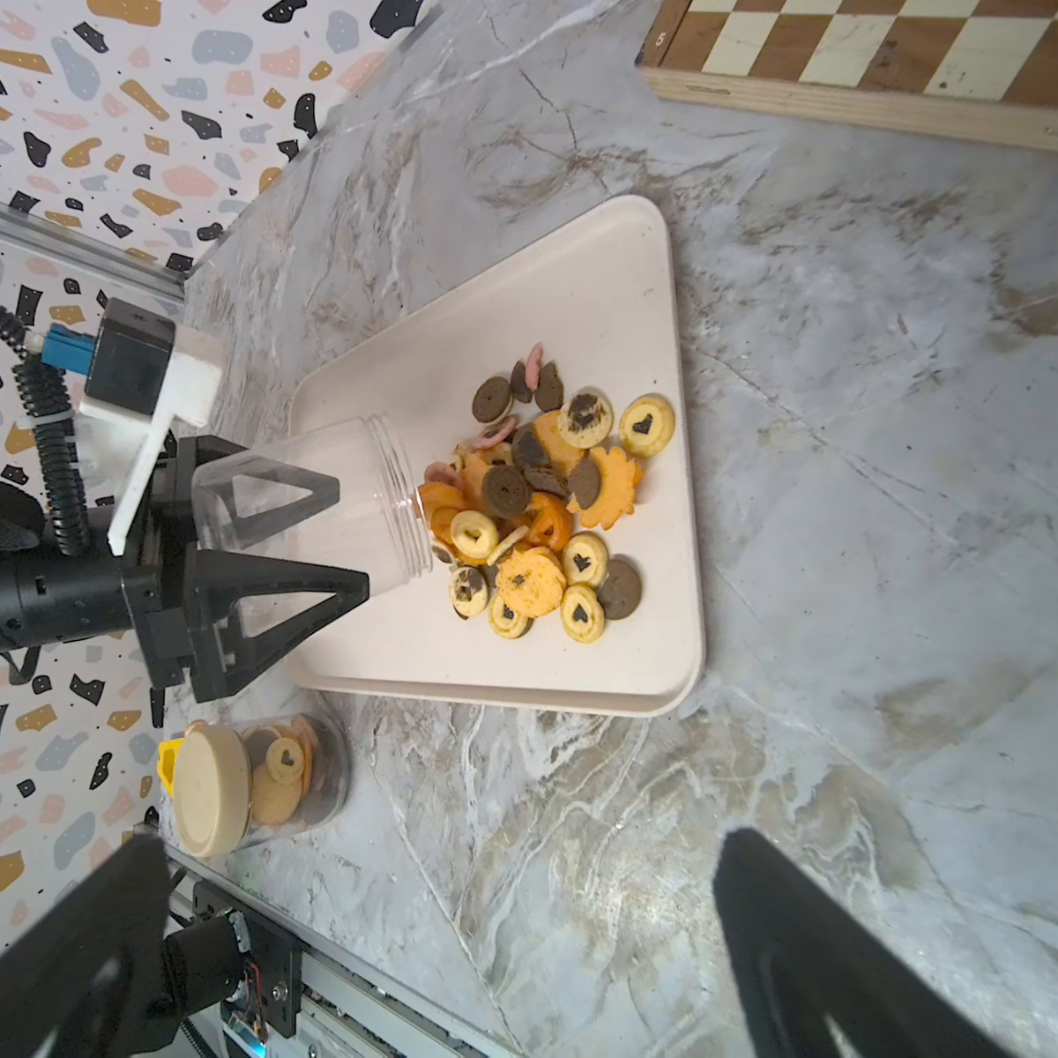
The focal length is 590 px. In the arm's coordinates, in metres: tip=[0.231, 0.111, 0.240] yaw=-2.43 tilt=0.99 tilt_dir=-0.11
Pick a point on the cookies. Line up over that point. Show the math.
Cookies: pixel (546, 512)
Going straight down, the gripper lands at: (833, 736)
Gap right in the image ≈ -0.127 m
Gap up in the image ≈ 0.104 m
Image right, in the arm's axes = (cos(yaw), sin(yaw)) = (cos(-2.43), sin(-2.43)) = (-0.757, -0.653)
Image up, in the arm's axes = (-sin(yaw), cos(yaw)) = (0.653, -0.757)
Move = gap right * image right + gap up * image up = -0.127 * (-0.757, -0.653) + 0.104 * (0.653, -0.757) = (0.164, 0.004) m
Target = tip + move = (0.231, 0.111) + (0.164, 0.004) = (0.395, 0.115) m
Length of the move = sqrt(0.164^2 + 0.004^2) = 0.164 m
Already lined up (within 0.02 m)? 0.164 >= 0.02, so no
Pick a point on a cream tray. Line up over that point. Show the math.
Cream tray: pixel (599, 273)
Going straight down, the gripper lands at: (833, 736)
Gap right in the image ≈ -0.093 m
Gap up in the image ≈ 0.236 m
Image right, in the arm's axes = (cos(yaw), sin(yaw)) = (cos(-2.43), sin(-2.43)) = (-0.757, -0.653)
Image up, in the arm's axes = (-sin(yaw), cos(yaw)) = (0.653, -0.757)
Move = gap right * image right + gap up * image up = -0.093 * (-0.757, -0.653) + 0.236 * (0.653, -0.757) = (0.225, -0.118) m
Target = tip + move = (0.231, 0.111) + (0.225, -0.118) = (0.456, -0.007) m
Length of the move = sqrt(0.225^2 + (-0.118)^2) = 0.254 m
Already lined up (within 0.02 m)? 0.254 >= 0.02, so no
